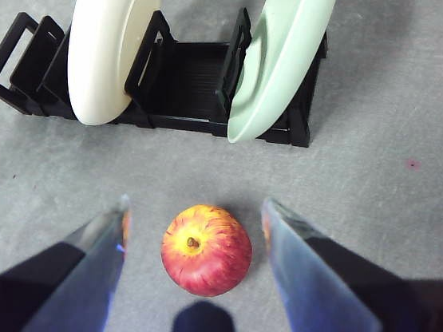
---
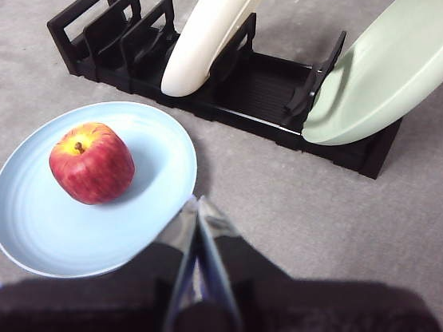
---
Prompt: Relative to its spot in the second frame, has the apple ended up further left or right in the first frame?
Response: Right

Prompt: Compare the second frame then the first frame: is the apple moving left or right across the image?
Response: Right

